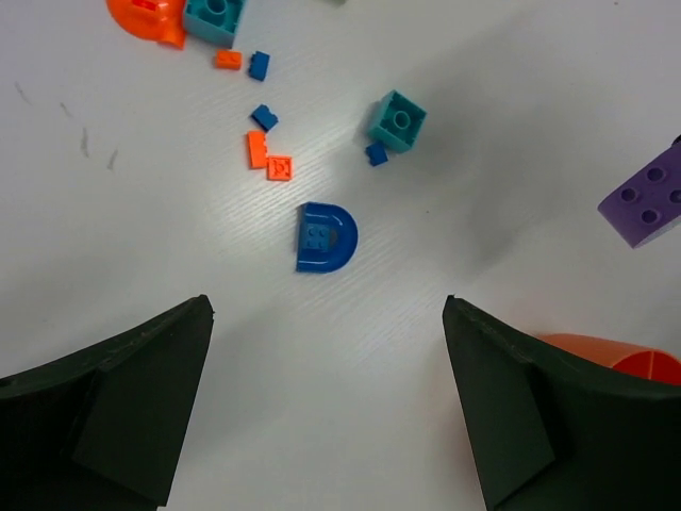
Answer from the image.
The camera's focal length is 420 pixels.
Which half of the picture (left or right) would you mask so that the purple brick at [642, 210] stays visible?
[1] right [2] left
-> 2
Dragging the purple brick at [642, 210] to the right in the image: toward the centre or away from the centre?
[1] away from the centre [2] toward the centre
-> 1
